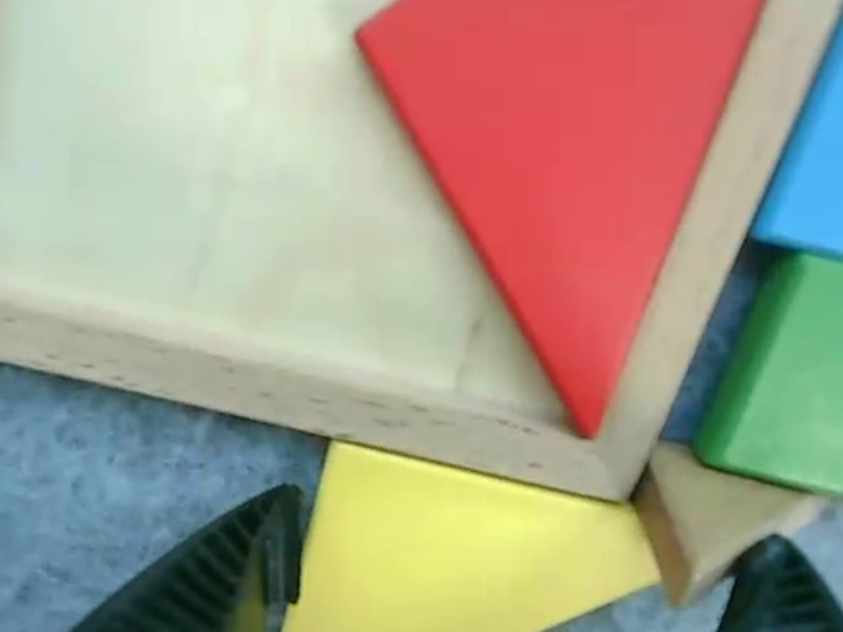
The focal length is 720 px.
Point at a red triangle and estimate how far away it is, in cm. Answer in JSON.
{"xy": [569, 147], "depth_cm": 9.6}
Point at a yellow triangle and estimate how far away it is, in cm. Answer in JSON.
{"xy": [440, 581], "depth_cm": 12.1}
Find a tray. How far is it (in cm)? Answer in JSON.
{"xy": [213, 387], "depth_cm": 11.1}
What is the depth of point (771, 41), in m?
0.09
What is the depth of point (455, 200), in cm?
9.9
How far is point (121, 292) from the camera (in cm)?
11.3
